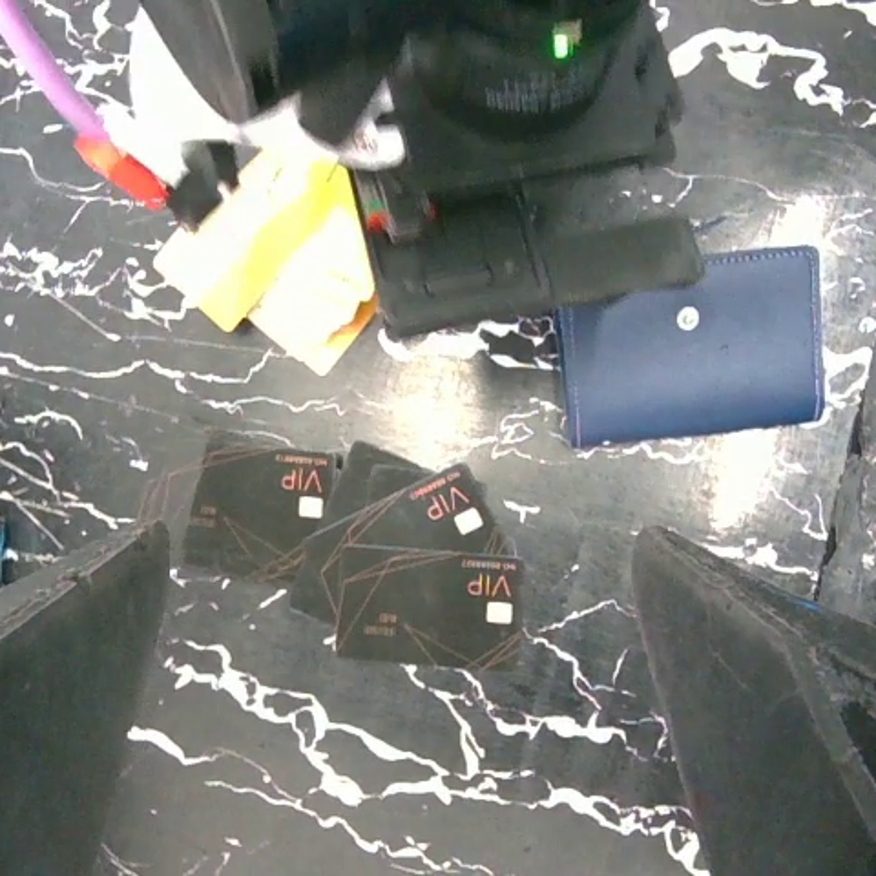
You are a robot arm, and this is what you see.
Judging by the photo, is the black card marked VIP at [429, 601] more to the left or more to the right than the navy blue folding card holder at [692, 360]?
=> left
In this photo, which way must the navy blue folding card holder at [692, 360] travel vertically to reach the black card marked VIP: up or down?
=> down
